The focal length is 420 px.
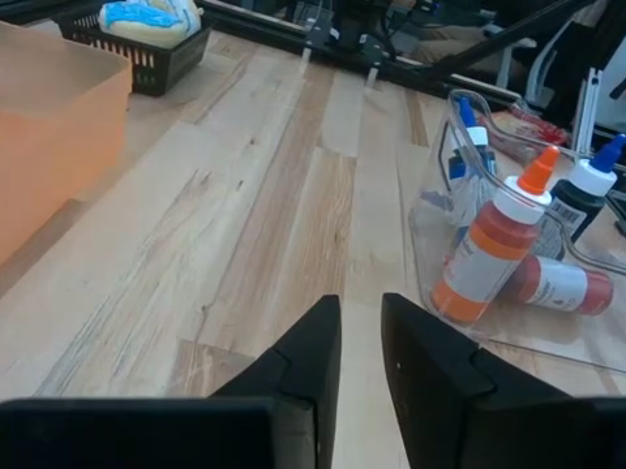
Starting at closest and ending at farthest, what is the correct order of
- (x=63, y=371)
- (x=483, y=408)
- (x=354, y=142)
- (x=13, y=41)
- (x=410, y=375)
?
(x=483, y=408), (x=410, y=375), (x=63, y=371), (x=13, y=41), (x=354, y=142)

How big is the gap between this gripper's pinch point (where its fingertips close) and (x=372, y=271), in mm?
196

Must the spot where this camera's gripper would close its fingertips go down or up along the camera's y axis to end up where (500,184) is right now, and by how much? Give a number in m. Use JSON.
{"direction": "up", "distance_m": 0.049}

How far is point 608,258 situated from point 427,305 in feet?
0.78

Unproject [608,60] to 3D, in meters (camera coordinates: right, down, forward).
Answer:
(0.455, -0.268, 0.631)

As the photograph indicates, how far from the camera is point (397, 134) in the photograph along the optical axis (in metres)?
0.51

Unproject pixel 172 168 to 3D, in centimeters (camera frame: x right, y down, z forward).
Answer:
(-11.2, -5.3, 34.3)

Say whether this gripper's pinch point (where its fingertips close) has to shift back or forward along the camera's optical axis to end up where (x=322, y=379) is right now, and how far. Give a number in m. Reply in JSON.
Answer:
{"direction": "back", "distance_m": 0.046}

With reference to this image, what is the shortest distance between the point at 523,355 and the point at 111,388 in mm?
244

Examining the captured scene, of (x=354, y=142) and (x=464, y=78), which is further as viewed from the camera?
(x=464, y=78)

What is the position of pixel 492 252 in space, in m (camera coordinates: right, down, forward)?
(0.106, 0.010, 0.246)

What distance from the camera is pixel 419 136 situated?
52.4 cm

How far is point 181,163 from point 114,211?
3.21 inches

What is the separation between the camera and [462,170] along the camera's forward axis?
28.4cm

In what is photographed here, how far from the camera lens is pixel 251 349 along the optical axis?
228 millimetres

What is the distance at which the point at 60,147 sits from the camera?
25.3 cm

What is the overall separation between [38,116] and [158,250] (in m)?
0.19

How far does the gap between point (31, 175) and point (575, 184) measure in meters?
0.34

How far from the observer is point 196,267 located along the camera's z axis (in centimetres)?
26.5

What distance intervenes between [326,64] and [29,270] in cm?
54.5

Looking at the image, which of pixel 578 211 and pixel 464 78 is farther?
pixel 464 78

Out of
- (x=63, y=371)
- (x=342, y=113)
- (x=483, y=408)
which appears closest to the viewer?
(x=483, y=408)

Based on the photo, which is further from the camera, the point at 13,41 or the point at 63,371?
the point at 13,41

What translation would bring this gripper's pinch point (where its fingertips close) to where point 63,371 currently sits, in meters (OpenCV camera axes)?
(-0.128, 0.043, 0.086)

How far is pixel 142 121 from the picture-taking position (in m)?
0.39

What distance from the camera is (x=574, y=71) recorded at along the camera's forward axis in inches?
25.52

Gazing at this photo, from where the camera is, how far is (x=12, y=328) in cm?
20.5
